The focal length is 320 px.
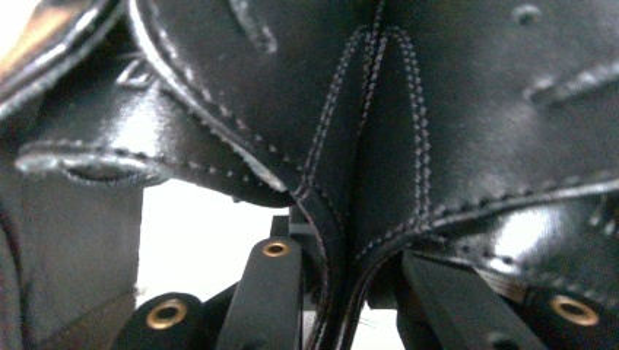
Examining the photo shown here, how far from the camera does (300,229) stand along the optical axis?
0.083 meters

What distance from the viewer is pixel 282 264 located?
2.72 inches

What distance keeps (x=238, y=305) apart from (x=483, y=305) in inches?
1.72

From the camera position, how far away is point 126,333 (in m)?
0.052

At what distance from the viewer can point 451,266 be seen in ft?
0.223

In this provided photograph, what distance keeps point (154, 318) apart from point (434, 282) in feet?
0.174

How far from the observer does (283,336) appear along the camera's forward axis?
50 mm

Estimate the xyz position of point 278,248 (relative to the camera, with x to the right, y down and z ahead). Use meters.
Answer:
(-0.007, 0.018, 0.077)

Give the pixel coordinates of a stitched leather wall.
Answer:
(380,146)

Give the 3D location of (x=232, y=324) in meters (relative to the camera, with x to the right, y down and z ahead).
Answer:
(-0.013, 0.025, 0.052)

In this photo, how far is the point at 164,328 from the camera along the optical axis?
5.3 centimetres

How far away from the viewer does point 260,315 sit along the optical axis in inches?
2.14

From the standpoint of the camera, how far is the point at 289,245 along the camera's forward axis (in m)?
0.077

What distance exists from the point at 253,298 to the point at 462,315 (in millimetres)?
37
